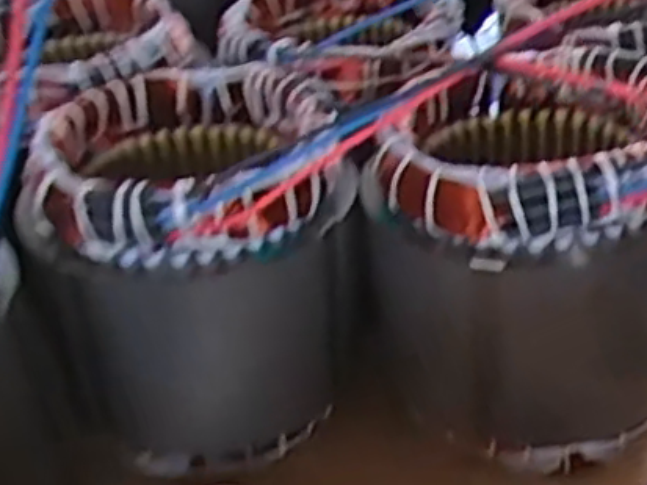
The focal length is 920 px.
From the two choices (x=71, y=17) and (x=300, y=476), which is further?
(x=71, y=17)

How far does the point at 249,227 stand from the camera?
1.249ft

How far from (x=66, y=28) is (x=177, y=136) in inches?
6.62

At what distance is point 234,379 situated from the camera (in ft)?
1.380

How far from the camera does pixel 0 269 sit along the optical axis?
391 mm

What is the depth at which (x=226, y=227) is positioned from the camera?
37.1 centimetres

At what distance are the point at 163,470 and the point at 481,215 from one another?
0.207 meters

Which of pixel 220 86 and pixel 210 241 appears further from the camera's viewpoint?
pixel 220 86

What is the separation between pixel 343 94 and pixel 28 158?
0.163 metres

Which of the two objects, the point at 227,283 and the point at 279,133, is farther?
the point at 279,133

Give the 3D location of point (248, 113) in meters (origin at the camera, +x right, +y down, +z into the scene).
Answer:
(-0.039, -0.066, 0.474)

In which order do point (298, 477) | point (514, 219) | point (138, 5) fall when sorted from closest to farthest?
point (514, 219), point (298, 477), point (138, 5)

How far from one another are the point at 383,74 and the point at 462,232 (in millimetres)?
141

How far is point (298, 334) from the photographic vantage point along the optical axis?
16.55 inches

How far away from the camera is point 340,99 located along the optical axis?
0.486 m

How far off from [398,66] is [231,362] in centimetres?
18.3

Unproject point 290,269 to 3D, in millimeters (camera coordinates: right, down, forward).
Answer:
(-14, 12, 395)

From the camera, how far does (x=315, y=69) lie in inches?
18.18

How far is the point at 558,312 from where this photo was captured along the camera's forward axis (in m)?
0.394

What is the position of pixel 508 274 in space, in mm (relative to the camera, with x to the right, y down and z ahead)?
(74, 13, 368)

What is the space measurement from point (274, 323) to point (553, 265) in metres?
0.124

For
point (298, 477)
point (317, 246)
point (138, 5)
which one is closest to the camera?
point (317, 246)

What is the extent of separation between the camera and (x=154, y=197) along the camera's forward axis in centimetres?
36.3
